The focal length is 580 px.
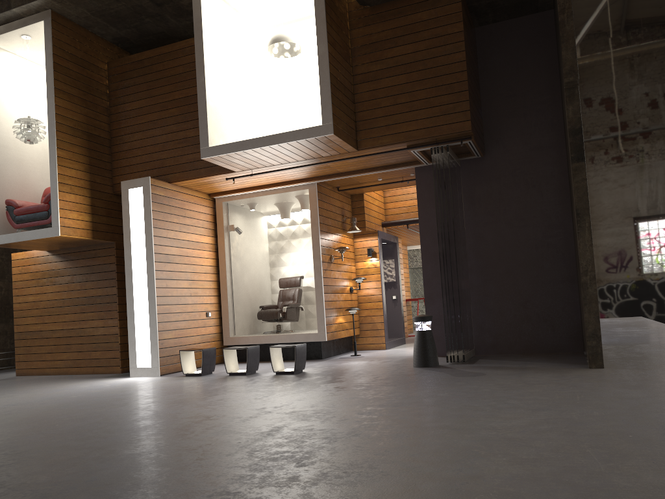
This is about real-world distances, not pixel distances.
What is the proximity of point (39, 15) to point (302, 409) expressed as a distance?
25.7 ft

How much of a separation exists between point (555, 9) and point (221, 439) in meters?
6.81

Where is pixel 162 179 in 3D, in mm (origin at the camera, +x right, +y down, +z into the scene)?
(-2781, -1614, 9419)

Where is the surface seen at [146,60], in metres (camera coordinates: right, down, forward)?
(-3.11, -3.64, 9.61)

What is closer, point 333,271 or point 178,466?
point 178,466

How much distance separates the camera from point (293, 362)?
9.70 meters

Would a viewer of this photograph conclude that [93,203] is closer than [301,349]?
No

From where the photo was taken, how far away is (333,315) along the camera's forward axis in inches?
395

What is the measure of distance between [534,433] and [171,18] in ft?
28.6

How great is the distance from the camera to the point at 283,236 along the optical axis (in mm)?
11848

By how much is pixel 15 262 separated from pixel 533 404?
31.9 feet

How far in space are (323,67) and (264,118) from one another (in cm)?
247

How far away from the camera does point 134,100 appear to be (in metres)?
9.68

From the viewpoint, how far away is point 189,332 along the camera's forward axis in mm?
9527

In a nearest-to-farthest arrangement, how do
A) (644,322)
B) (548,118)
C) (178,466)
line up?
(178,466) → (548,118) → (644,322)

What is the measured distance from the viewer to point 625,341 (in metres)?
9.52

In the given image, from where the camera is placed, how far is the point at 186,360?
863cm

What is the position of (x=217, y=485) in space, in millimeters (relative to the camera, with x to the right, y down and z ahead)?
(-585, 1055, 2936)

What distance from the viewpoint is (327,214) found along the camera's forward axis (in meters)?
10.1

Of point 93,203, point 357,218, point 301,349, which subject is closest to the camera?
point 301,349

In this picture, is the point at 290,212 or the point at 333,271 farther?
the point at 290,212

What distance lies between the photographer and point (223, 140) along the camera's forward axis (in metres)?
8.34

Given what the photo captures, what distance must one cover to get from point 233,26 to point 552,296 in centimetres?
634
